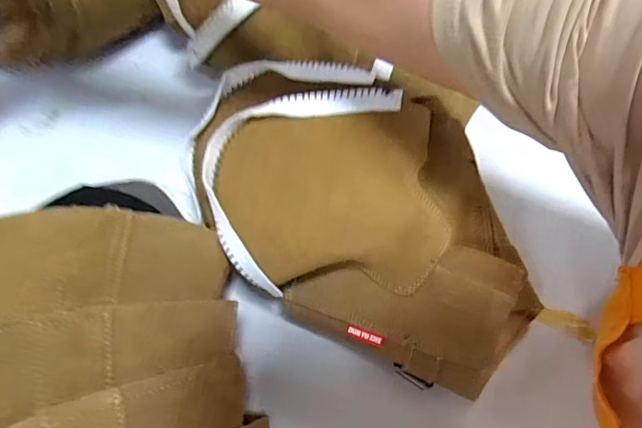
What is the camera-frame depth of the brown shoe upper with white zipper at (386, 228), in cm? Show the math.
Edges: (194, 136), (538, 305)
True size across the line of sight ≈ 30.0 cm
Size in the image = sqrt((538 - 194)^2 + (305 - 136)^2) = 383 px
Focal length ≈ 450 px
Distance = focal length * true size / size in the image = 450 * 30.0 / 383 = 35.2 cm
